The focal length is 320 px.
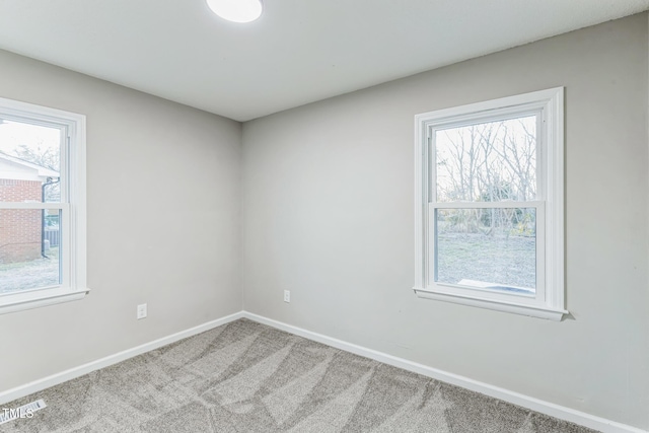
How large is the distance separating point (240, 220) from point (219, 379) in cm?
174

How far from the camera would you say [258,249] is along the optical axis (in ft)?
11.5

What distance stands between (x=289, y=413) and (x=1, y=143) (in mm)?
2574

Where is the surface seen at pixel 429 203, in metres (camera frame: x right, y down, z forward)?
(0.79, -0.10, 2.41)

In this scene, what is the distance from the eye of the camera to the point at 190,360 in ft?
8.61

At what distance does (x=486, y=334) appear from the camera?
2.16m

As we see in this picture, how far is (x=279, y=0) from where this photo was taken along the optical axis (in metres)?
1.56

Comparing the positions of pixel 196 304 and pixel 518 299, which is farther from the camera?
pixel 196 304

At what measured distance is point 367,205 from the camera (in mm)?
2686

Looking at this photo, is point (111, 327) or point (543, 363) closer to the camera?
point (543, 363)

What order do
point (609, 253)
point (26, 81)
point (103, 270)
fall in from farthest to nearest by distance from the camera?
1. point (103, 270)
2. point (26, 81)
3. point (609, 253)

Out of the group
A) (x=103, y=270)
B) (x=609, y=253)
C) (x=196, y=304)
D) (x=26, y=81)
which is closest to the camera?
(x=609, y=253)

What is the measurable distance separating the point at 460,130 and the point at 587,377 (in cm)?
171

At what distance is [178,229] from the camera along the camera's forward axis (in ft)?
9.96

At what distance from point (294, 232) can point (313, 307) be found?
0.75m

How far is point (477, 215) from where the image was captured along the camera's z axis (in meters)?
2.25

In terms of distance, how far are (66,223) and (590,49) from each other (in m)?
3.59

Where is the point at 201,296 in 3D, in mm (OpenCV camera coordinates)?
(-1243, 808, 3232)

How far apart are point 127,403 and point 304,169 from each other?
2.22m

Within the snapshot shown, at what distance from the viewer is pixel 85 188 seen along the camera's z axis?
7.88 ft

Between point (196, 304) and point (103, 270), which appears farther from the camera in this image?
point (196, 304)

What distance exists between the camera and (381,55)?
210 cm

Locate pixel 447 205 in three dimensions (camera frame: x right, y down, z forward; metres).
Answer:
(0.90, -0.08, 2.33)
